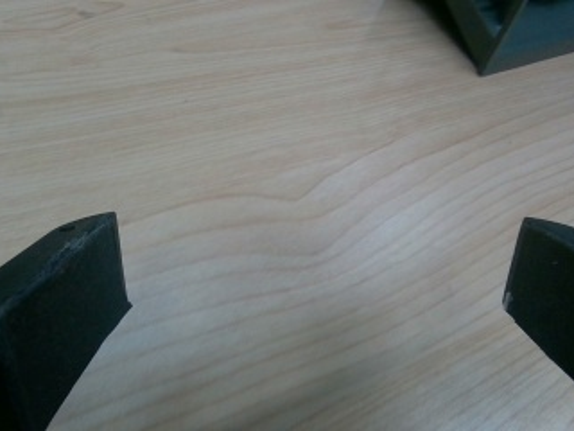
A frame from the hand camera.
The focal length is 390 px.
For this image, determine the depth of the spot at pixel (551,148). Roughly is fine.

The depth is 19 centimetres.

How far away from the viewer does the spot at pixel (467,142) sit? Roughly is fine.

Maybe 19 centimetres.

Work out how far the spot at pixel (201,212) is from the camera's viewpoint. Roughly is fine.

Roughly 15 centimetres from the viewpoint.

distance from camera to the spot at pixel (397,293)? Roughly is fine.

Roughly 14 centimetres.

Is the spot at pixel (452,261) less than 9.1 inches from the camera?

Yes

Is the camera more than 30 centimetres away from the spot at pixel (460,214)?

No

